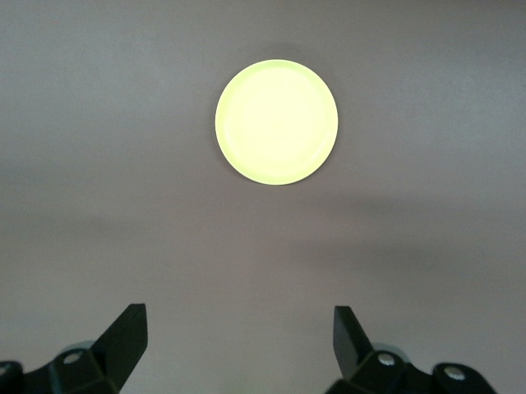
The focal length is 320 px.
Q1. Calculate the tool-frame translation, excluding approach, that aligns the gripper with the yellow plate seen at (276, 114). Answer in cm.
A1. Move 3.2 centimetres to the right and 15.0 centimetres up.

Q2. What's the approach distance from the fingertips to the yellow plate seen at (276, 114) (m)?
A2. It's 0.347 metres.

